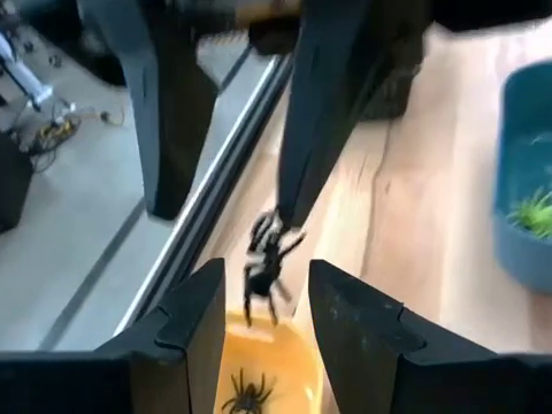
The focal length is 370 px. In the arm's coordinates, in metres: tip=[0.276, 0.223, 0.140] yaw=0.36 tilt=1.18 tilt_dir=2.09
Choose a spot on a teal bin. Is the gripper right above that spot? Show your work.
Teal bin: pixel (549, 116)
Going straight down, the gripper lands: below the picture
Error right in the picture ≈ 0.184 m
Error up in the picture ≈ 0.170 m
Picture right, in the arm's axes = (cos(yaw), sin(yaw)) = (cos(0.36), sin(0.36)) = (0.936, 0.352)
Picture up, in the arm's axes = (-sin(yaw), cos(yaw)) = (-0.352, 0.936)
Move = error right * picture right + error up * picture up = 0.184 * (0.936, 0.352) + 0.170 * (-0.352, 0.936) = (0.112, 0.224) m
Goal = tip + move = (0.276, 0.223) + (0.112, 0.224) = (0.388, 0.447) m
Length of the move = sqrt(0.112^2 + 0.224^2) = 0.250 m
Lined up (within 0.02 m)? 0.250 >= 0.02, so no
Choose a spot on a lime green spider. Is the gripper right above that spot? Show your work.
Lime green spider: pixel (536, 214)
Going straight down, the gripper lands: below the picture
Error right in the picture ≈ 0.142 m
Error up in the picture ≈ 0.101 m
Picture right, in the arm's axes = (cos(yaw), sin(yaw)) = (cos(0.36), sin(0.36)) = (0.936, 0.352)
Picture up, in the arm's axes = (-sin(yaw), cos(yaw)) = (-0.352, 0.936)
Move = error right * picture right + error up * picture up = 0.142 * (0.936, 0.352) + 0.101 * (-0.352, 0.936) = (0.097, 0.145) m
Goal = tip + move = (0.276, 0.223) + (0.097, 0.145) = (0.373, 0.368) m
Length of the move = sqrt(0.097^2 + 0.145^2) = 0.174 m
Lined up (within 0.02 m)? 0.174 >= 0.02, so no
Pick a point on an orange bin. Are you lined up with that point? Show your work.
Orange bin: pixel (268, 350)
Going straight down, the gripper lands: below the picture
Error right in the picture ≈ -0.034 m
Error up in the picture ≈ 0.033 m
Picture right, in the arm's axes = (cos(yaw), sin(yaw)) = (cos(0.36), sin(0.36)) = (0.936, 0.352)
Picture up, in the arm's axes = (-sin(yaw), cos(yaw)) = (-0.352, 0.936)
Move = error right * picture right + error up * picture up = -0.034 * (0.936, 0.352) + 0.033 * (-0.352, 0.936) = (-0.043, 0.019) m
Goal = tip + move = (0.276, 0.223) + (-0.043, 0.019) = (0.233, 0.242) m
Length of the move = sqrt((-0.043)^2 + 0.019^2) = 0.047 m
Lined up (within 0.02 m)? 0.047 >= 0.02, so no
